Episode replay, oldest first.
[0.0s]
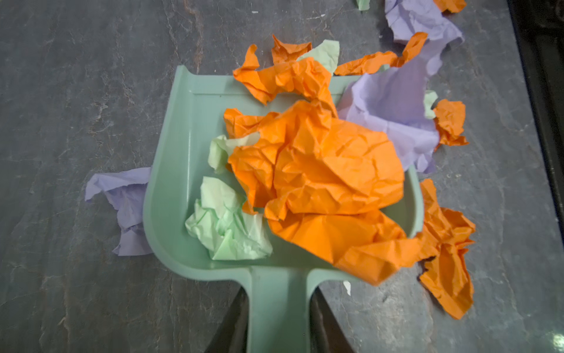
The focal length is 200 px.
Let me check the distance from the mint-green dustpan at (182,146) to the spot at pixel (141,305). 14.7 cm
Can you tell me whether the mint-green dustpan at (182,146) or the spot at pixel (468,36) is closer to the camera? the mint-green dustpan at (182,146)
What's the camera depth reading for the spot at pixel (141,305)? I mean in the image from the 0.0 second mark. 17.7 cm
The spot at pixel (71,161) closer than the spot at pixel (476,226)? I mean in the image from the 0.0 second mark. no
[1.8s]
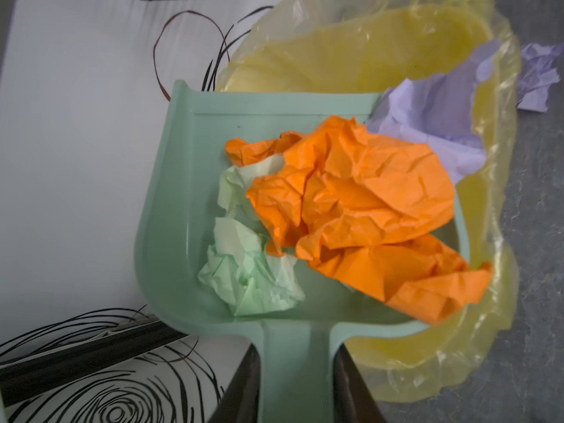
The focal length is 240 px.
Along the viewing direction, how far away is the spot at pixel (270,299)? 11.5 cm
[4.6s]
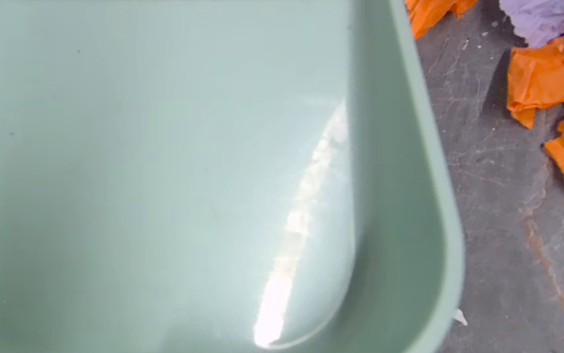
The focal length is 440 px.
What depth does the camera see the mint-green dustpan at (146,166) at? 12.4 cm
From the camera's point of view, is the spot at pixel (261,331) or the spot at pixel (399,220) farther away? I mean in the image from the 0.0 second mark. the spot at pixel (399,220)
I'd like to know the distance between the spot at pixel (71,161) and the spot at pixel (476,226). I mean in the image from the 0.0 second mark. 41.7 cm
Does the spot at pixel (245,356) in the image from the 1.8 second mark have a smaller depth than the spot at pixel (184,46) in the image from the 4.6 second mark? yes
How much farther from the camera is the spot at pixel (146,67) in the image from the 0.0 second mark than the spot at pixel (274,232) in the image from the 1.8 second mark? 14.1 cm
